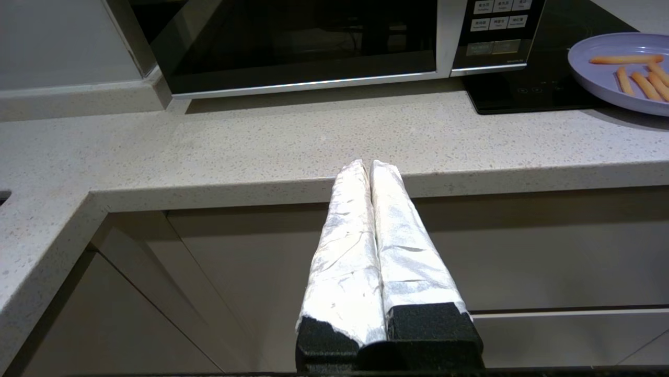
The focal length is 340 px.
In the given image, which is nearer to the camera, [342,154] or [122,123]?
[342,154]

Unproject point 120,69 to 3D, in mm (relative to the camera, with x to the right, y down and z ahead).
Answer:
(-308, -178, 491)

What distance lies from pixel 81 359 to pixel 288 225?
30.0 cm

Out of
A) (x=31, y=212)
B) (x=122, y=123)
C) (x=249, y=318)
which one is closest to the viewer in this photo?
(x=31, y=212)

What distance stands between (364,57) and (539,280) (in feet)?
1.37

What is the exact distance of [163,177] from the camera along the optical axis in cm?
40.6

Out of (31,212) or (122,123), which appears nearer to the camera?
(31,212)

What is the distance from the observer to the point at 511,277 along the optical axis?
1.671 feet

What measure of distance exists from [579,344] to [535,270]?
263 mm

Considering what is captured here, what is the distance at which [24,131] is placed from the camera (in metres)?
0.52

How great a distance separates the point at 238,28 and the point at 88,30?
0.710ft

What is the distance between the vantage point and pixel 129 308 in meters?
0.49

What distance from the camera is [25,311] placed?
330 millimetres

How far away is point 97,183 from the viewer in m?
0.41

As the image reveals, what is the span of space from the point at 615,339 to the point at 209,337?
2.516ft

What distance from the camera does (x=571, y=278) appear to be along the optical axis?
506mm

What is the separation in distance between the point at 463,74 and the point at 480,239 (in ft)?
0.71

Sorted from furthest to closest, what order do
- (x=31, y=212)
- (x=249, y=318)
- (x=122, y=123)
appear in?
(x=249, y=318) → (x=122, y=123) → (x=31, y=212)

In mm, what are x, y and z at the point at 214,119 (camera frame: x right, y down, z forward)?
(-168, -104, 482)

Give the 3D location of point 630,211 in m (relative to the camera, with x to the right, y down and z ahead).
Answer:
(0.355, 0.022, 0.405)

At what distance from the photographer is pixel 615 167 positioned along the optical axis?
352 mm

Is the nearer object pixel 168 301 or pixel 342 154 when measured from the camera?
pixel 342 154

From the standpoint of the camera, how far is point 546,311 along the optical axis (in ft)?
1.87
